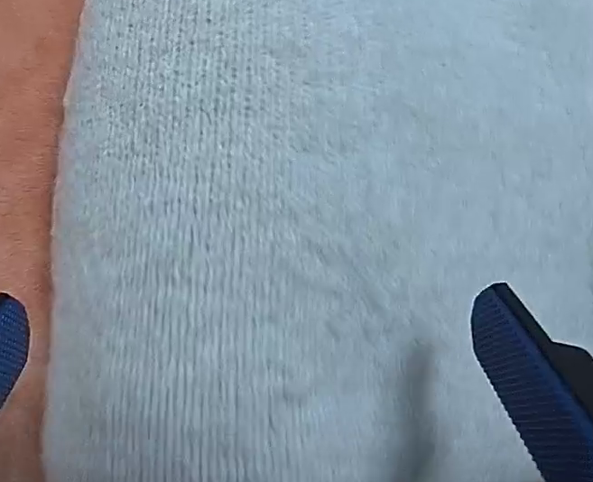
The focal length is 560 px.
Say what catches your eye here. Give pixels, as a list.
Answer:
- grey knit garment [338,195]

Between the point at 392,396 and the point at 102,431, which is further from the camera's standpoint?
the point at 392,396

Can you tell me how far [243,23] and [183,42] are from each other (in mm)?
19

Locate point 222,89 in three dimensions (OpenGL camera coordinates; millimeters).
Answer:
(-20, 41, -146)

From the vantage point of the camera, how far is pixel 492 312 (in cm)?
11.8

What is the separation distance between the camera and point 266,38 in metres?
0.15

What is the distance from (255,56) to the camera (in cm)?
15.2

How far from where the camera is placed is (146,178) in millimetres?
138

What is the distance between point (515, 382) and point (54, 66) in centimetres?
16.8

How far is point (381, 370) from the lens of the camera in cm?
15.6

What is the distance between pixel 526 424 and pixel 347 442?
0.195 feet

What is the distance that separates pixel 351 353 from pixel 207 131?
2.84 inches

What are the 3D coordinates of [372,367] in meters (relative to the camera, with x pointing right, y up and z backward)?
(0.022, -0.036, -0.154)

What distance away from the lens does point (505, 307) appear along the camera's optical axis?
113 millimetres

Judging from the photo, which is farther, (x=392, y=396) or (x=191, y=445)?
(x=392, y=396)

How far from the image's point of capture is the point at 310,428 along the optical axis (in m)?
0.14

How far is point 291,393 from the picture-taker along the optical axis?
14.0 cm
